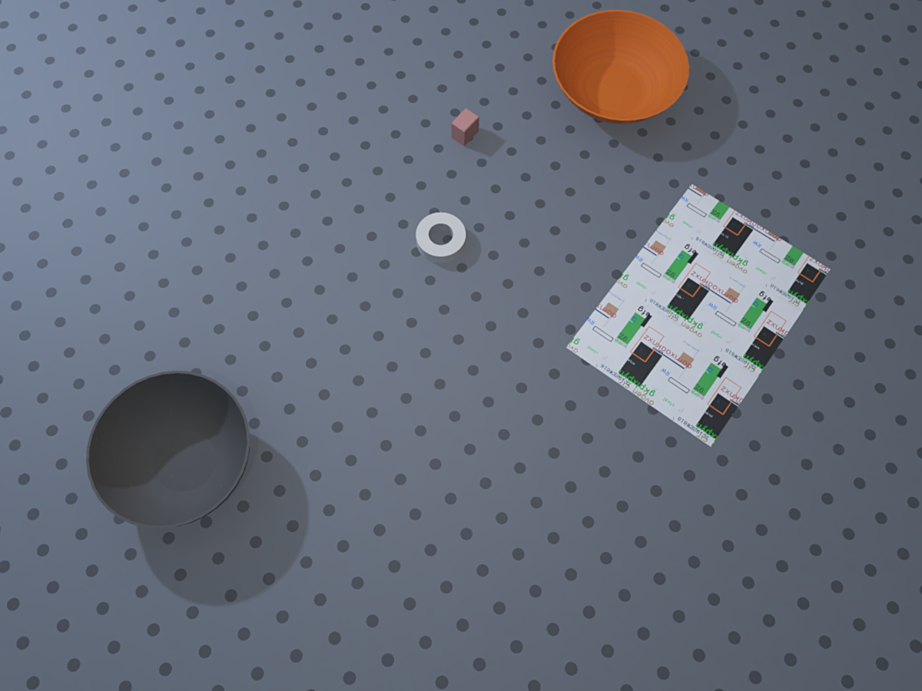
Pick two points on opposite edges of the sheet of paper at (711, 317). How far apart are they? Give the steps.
Physical size ≈ 20.8 cm
Edges: (631, 263), (770, 357)
Size in the image = √((770 - 631)² + (357 - 263)²) = 168 px
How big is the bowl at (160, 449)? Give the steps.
Physical size ≈ 17.6 cm
Edges: (87, 449), (249, 449)
Size in the image = 249 - 87 = 162 px
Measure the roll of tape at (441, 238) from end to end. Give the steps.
Physical size ≈ 6.2 cm
Edges: (416, 238), (465, 238)
Size in the image = 465 - 416 = 49 px
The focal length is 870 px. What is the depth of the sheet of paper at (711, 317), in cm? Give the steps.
Distance from the camera = focal length × physical size / size in the image = 870 × 20.8 / 168 = 107.7 cm
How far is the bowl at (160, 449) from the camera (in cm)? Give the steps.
Distance from the camera = focal length × physical size / size in the image = 870 × 17.6 / 162 = 94.5 cm
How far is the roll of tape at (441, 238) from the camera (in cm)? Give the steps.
Distance from the camera = focal length × physical size / size in the image = 870 × 6.2 / 49 = 110.1 cm
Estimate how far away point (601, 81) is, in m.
1.23
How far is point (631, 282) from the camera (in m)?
1.12
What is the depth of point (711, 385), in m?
1.06
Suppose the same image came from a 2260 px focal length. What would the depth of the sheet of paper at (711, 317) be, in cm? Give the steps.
Distance from the camera = focal length × physical size / size in the image = 2260 × 20.8 / 168 = 279.8 cm
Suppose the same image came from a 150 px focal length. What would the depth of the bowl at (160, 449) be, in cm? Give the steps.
Distance from the camera = focal length × physical size / size in the image = 150 × 17.6 / 162 = 16.3 cm
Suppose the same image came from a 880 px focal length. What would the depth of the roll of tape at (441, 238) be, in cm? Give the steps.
Distance from the camera = focal length × physical size / size in the image = 880 × 6.2 / 49 = 111.3 cm
